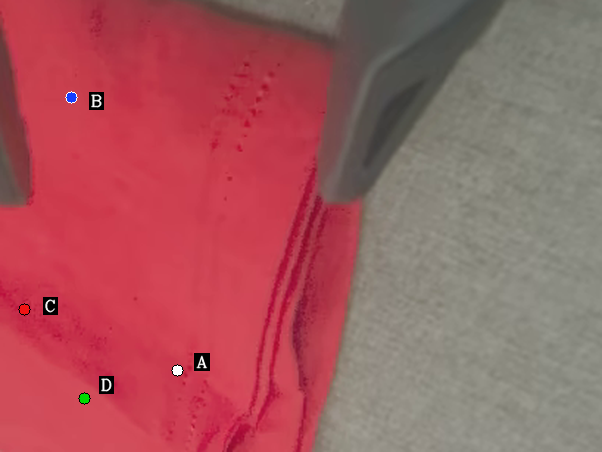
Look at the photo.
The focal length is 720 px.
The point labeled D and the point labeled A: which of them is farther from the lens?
The point labeled D.
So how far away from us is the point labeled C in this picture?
Around 18.1 cm.
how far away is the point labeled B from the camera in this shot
Around 13.7 cm.
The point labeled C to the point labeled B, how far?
Around 7.0 cm.
